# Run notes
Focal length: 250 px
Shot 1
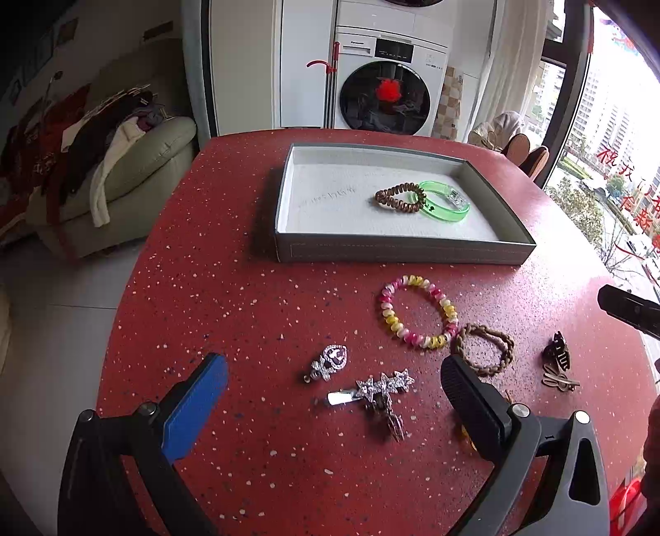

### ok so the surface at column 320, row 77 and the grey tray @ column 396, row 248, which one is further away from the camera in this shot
the surface at column 320, row 77

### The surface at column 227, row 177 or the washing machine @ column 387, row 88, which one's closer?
the surface at column 227, row 177

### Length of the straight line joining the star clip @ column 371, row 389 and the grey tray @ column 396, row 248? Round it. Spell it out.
twelve centimetres

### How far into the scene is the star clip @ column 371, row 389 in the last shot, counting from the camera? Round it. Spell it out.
fifteen centimetres

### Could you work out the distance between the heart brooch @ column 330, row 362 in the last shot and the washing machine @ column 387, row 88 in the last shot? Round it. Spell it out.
one hundred thirty-seven centimetres

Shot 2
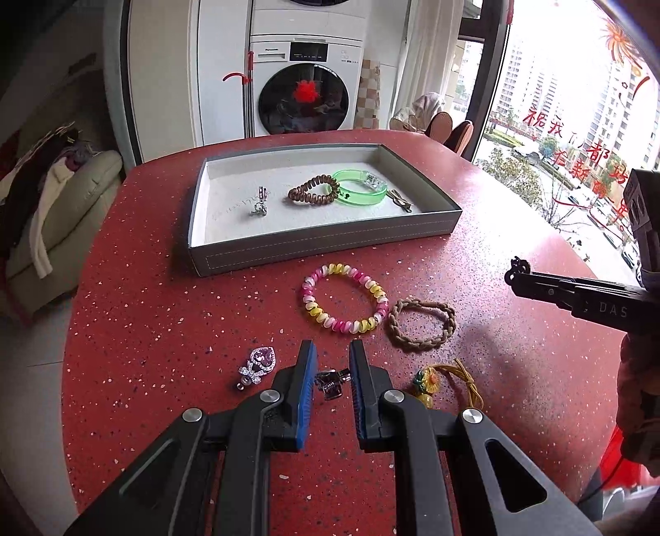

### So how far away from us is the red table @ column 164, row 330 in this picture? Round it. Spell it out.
seventeen centimetres

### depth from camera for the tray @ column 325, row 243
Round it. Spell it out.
twenty-three centimetres

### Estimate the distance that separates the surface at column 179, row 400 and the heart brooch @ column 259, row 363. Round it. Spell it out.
seven centimetres

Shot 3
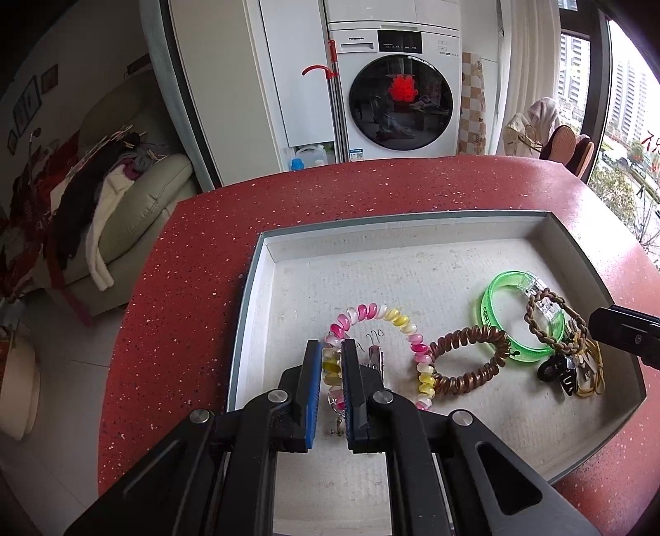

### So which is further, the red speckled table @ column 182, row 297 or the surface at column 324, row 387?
the red speckled table @ column 182, row 297

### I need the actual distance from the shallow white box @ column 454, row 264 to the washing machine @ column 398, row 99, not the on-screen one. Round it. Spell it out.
one hundred eight centimetres

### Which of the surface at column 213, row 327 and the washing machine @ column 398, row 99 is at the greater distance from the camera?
the washing machine @ column 398, row 99

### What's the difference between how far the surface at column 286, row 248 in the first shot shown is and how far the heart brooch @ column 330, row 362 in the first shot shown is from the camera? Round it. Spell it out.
five centimetres

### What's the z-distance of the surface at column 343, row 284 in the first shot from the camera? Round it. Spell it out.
twenty-two centimetres

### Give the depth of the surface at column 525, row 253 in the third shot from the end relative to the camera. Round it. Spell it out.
twenty-three centimetres

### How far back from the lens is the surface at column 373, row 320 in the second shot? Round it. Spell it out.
nineteen centimetres

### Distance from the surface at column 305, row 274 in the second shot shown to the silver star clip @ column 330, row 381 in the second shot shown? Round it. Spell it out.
twelve centimetres

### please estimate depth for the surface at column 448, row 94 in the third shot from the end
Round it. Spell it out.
one hundred five centimetres

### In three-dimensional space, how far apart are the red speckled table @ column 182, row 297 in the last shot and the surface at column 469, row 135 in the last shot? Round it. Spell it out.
one hundred forty-five centimetres

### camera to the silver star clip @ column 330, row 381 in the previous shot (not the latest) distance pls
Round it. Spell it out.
twelve centimetres

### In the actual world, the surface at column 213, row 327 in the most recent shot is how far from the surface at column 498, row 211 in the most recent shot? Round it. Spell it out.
twenty-seven centimetres

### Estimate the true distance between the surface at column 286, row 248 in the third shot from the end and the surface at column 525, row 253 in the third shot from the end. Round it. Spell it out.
twenty-seven centimetres

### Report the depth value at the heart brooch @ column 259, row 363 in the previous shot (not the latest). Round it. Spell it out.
sixteen centimetres

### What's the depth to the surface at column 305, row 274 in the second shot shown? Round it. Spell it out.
twenty-two centimetres

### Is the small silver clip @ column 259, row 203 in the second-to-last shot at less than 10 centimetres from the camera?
no

